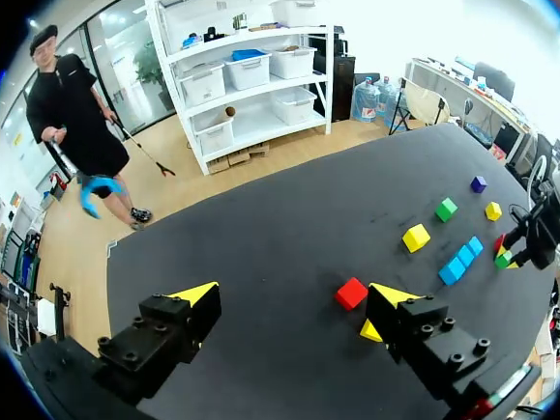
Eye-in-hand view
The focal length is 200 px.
Along the camera's viewing axis, the point at (344, 104) is 5.7 ft out.
Seen from the camera, the point at (311, 311) lies at a depth of 0.8 ft.
The point at (361, 345) lies at roughly 0.7 ft from the camera.
